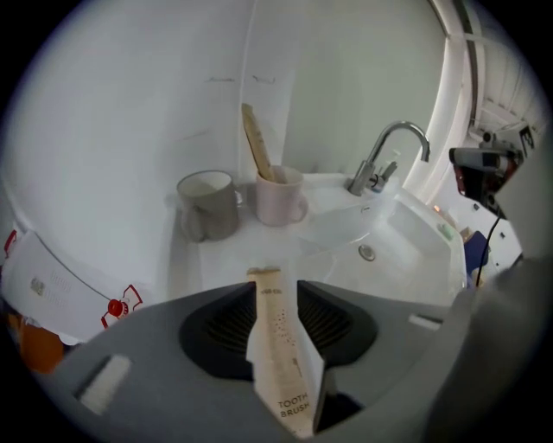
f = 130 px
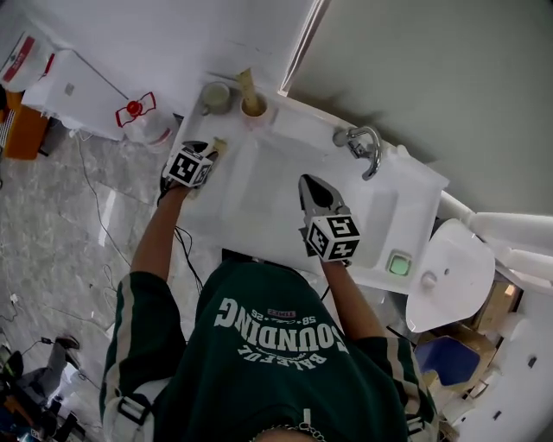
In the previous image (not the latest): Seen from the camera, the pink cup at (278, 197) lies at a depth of 0.203 m.
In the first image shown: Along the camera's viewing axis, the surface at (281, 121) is 0.223 m out.
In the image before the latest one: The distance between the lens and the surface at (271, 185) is 0.192 m.
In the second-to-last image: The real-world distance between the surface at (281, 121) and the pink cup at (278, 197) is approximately 0.163 m.
